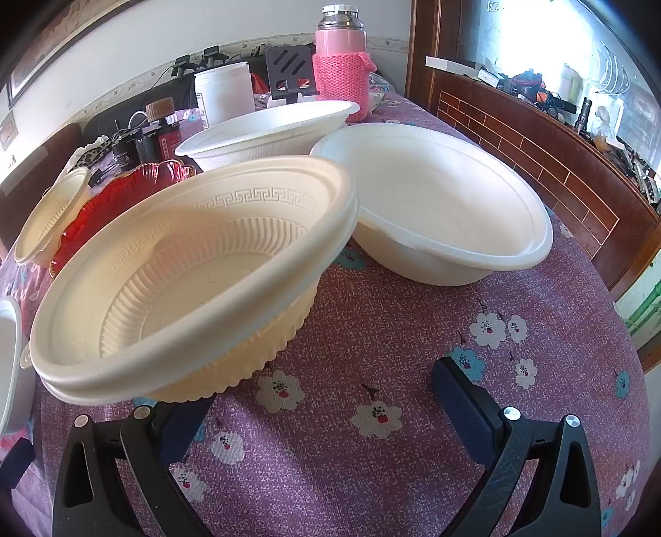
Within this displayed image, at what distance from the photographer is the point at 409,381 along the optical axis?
4.09 inches

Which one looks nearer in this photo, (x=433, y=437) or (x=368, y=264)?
(x=433, y=437)

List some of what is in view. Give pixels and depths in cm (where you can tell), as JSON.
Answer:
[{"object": "pink flask", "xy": [341, 58]}, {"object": "wooden brick-patterned ledge", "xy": [537, 141]}, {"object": "white tub", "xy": [225, 93], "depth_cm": 23.0}, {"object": "white bowl", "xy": [434, 203], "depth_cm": 17.3}]

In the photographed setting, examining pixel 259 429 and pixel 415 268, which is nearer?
pixel 259 429

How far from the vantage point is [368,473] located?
3.15 inches

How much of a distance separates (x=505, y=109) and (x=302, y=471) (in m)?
1.047

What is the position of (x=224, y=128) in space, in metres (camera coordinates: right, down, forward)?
(-0.098, -0.150, 0.196)

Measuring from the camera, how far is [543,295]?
129mm

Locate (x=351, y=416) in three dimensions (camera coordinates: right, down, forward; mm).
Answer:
(11, 54, 95)

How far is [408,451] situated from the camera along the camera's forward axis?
0.085 meters

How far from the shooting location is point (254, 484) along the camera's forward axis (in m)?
0.076

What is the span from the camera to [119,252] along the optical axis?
3.95 inches

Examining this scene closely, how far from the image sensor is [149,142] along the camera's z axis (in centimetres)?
16.9

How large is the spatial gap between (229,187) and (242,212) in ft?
0.052

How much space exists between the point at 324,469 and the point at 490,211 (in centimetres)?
18.6

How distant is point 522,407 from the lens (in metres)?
0.089

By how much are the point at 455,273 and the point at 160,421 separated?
0.130 metres
